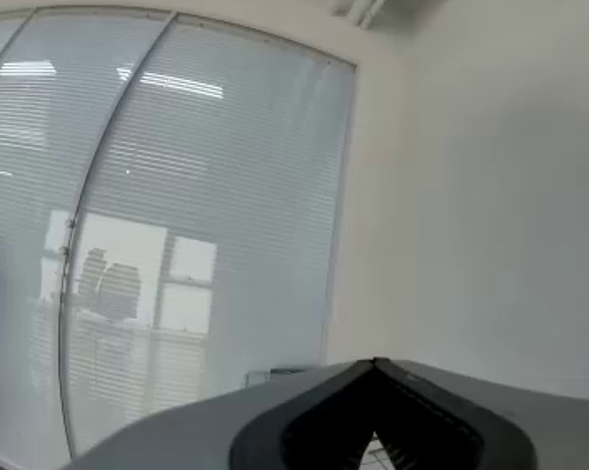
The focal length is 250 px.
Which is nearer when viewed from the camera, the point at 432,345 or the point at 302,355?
the point at 432,345

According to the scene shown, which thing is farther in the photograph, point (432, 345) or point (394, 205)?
point (394, 205)

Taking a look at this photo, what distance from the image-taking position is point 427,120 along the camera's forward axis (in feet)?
3.292

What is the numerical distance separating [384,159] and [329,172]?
1.010 feet

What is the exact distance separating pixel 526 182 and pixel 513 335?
42.1 centimetres

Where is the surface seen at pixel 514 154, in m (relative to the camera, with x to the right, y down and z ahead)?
(0.616, -0.248, 0.526)

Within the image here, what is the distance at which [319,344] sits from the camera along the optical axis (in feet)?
3.305

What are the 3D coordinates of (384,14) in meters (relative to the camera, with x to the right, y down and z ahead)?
(0.537, -1.616, 1.401)

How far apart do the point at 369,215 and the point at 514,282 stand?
27.81 inches

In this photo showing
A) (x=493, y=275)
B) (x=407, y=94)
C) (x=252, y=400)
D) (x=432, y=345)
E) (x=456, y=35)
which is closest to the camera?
(x=252, y=400)

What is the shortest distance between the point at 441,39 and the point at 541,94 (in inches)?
32.99

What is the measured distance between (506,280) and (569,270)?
0.585ft

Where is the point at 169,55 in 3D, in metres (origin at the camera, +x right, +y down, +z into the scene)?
(-0.650, -0.848, 1.084)

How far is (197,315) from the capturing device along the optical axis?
0.955 m

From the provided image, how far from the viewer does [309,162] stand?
3.687 ft

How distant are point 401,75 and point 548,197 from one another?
1.267m

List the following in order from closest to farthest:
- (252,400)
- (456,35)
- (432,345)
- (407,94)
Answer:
(252,400), (432,345), (456,35), (407,94)

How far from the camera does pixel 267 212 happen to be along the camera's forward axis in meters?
1.061

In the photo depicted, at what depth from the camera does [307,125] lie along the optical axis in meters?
1.152

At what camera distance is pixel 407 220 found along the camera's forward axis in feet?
3.377

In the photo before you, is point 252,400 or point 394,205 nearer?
point 252,400

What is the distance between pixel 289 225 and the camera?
1.068 metres

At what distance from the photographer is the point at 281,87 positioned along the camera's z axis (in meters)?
1.160
